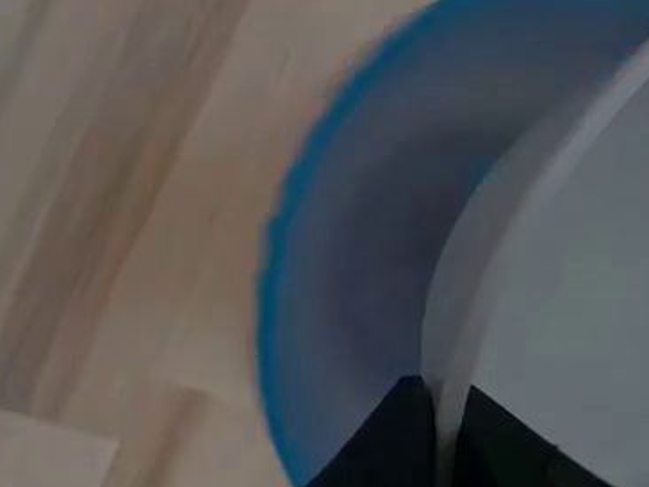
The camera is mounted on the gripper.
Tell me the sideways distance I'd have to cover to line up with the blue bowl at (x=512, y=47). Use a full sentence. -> Centering the tool tip on the blue bowl calls for a sideways translation of 3.4 centimetres right.
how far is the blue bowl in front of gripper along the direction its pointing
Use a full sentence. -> Along the tool axis, the blue bowl sits beyond the tool tip by 13.0 centimetres.
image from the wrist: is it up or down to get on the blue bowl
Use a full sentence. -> To face the blue bowl head-on, the arm should shift in its camera frame up.
